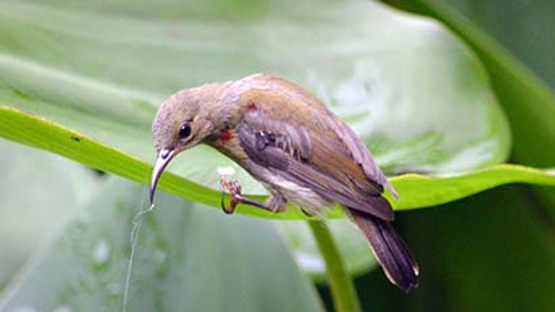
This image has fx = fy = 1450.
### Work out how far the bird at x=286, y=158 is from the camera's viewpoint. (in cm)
It's about 44 cm away.

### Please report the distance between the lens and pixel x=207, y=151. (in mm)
Roughly 472 mm from the viewpoint.

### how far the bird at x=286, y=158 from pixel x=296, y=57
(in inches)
My estimate is 4 in.

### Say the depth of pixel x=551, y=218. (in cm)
Close to 59 cm.

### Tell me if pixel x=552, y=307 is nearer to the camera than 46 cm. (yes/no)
no

